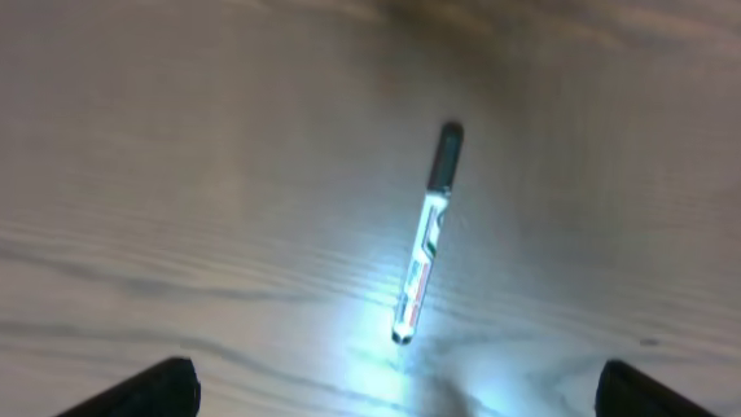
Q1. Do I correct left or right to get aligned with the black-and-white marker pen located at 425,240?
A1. right

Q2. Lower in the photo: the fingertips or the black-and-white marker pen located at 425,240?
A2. the fingertips

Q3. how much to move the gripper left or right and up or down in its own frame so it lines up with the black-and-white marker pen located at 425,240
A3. right by 2.1 cm / down by 4.3 cm

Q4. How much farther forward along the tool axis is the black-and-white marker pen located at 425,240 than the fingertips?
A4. 15.6 cm

